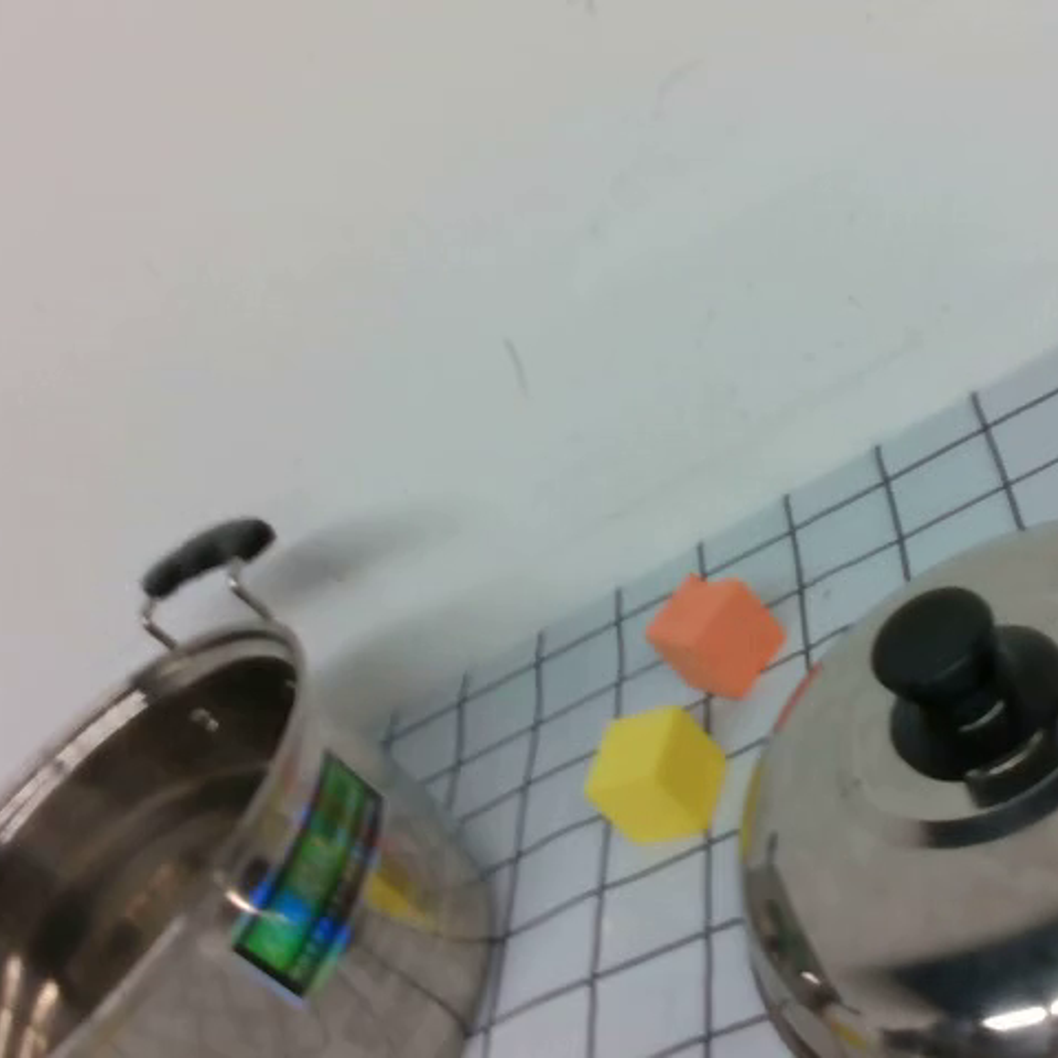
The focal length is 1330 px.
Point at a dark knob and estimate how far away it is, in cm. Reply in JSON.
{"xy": [977, 684], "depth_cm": 37.2}
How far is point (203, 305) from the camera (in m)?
0.58
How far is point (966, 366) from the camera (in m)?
0.60
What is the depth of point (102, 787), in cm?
59.8
